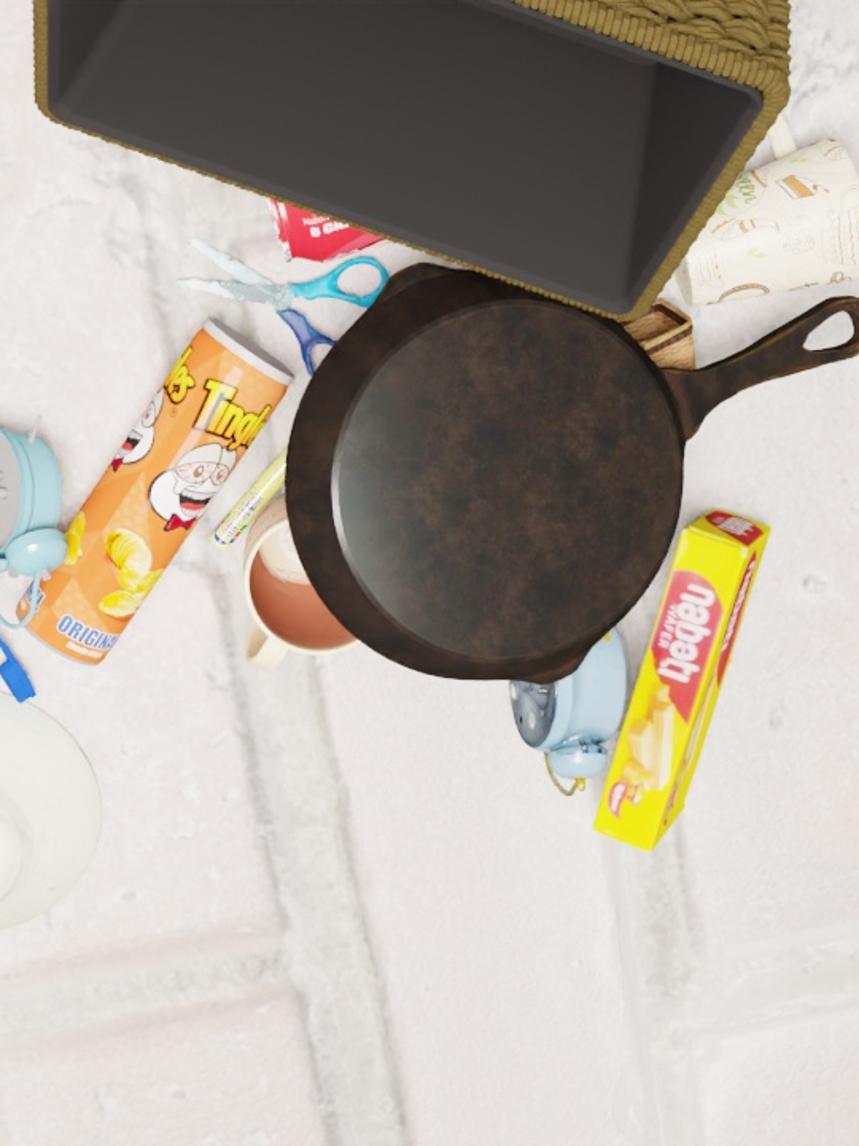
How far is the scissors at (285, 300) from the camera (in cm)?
85.9
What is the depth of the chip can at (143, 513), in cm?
86.5
